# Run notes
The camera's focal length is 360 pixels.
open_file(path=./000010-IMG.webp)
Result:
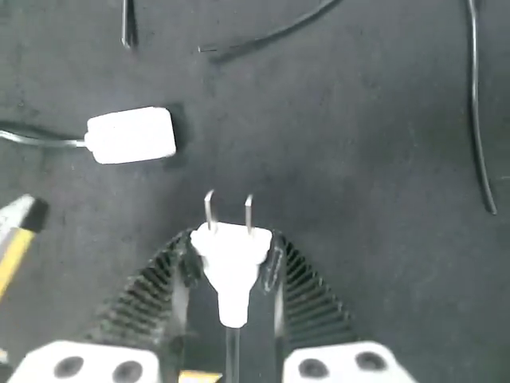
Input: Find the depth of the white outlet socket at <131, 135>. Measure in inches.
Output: 8.9 inches.
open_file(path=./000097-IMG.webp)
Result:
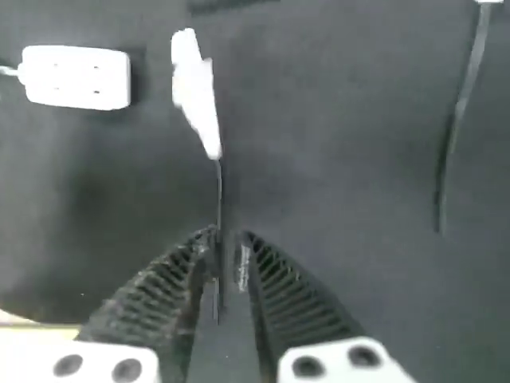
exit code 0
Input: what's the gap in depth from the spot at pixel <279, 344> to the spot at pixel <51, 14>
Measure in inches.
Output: The gap is 4.4 inches.
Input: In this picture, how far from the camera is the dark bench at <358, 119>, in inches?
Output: Approximately 8.0 inches.
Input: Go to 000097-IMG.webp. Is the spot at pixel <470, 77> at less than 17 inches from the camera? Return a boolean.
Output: True
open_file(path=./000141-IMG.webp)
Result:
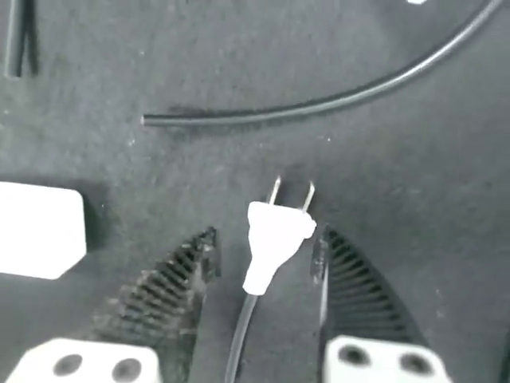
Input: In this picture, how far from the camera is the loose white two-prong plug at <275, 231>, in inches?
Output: It's about 5.6 inches away.
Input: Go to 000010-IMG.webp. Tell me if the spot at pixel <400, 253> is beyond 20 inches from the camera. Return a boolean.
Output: False
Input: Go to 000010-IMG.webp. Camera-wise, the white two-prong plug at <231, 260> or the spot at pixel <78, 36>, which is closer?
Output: The white two-prong plug at <231, 260> is closer.
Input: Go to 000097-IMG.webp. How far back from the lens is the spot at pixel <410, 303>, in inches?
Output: I'd say 9.5 inches.
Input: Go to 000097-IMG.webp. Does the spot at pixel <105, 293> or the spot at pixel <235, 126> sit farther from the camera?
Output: The spot at pixel <105, 293> lies farther out.
